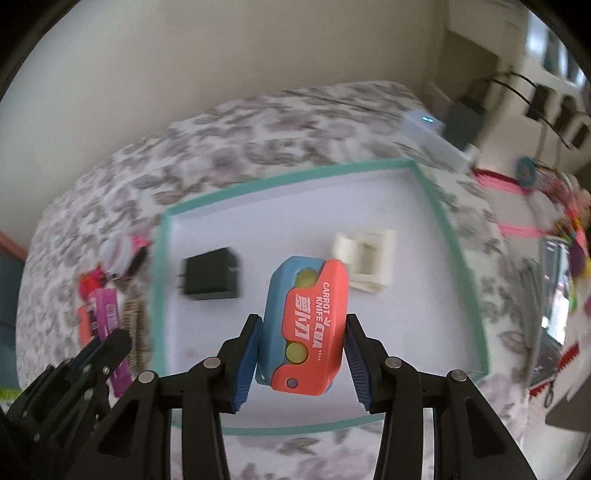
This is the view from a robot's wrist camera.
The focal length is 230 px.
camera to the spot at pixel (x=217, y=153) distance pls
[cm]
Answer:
Roughly 27.9 cm.
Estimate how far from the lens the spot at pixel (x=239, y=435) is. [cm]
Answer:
13.6 cm, roughly.
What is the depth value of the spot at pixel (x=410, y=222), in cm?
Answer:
The depth is 21.3 cm.
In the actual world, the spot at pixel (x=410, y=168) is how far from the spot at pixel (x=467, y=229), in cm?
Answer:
The distance is about 9.5 cm.
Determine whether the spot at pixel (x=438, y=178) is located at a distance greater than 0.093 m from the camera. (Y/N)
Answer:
Y
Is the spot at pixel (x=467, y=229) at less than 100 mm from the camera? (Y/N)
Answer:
N
